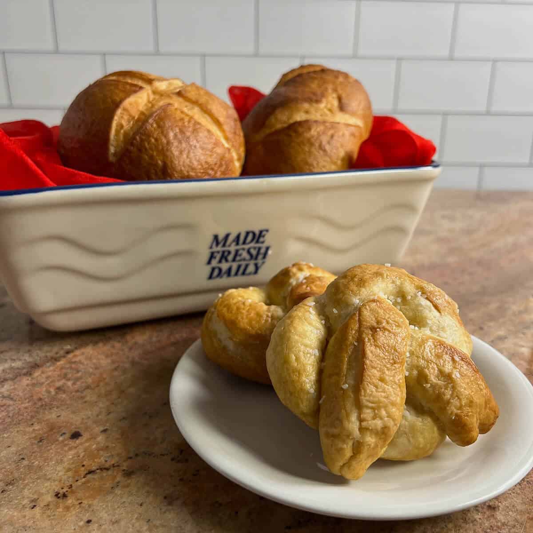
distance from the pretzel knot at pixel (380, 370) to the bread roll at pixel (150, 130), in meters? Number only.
0.192
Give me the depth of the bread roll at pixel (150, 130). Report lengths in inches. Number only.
17.5
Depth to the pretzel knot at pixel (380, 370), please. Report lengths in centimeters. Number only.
33.8
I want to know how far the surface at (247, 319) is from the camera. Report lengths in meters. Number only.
0.396
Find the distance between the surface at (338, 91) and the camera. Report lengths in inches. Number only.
20.2
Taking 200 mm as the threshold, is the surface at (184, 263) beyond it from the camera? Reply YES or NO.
YES
